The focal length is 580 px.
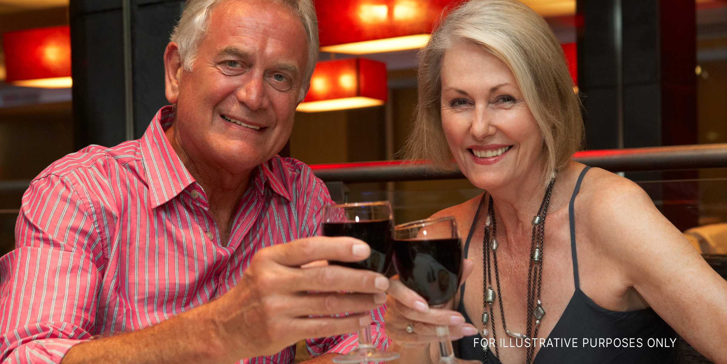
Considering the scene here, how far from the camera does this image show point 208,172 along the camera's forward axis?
5.53 ft

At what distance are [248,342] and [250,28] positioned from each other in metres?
0.92

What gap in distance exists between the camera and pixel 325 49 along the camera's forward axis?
6457mm

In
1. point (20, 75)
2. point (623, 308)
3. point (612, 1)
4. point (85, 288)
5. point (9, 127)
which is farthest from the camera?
point (9, 127)

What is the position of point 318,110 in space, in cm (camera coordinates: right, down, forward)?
(-63, -101, 814)

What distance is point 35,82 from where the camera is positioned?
5.55 metres

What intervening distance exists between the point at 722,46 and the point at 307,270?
30.3 feet

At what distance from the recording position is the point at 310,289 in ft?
3.05

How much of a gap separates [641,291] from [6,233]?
251 inches

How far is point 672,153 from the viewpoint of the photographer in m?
2.05

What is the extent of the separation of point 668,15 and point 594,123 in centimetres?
151

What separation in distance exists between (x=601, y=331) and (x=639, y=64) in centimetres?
586

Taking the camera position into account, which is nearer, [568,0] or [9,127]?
[568,0]

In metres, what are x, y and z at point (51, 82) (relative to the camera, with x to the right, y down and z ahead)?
(-2.98, -0.95, 5.52)

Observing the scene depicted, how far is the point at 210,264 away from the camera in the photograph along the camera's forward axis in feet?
5.05

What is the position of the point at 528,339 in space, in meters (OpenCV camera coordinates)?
(0.46, 0.44, 1.61)

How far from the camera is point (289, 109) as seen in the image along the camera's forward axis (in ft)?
5.54

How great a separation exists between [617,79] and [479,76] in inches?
222

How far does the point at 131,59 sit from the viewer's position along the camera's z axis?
3.33 meters

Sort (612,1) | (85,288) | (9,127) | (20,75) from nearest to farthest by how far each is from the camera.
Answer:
(85,288) → (20,75) → (612,1) → (9,127)

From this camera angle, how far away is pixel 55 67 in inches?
214

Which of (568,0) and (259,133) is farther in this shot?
(568,0)
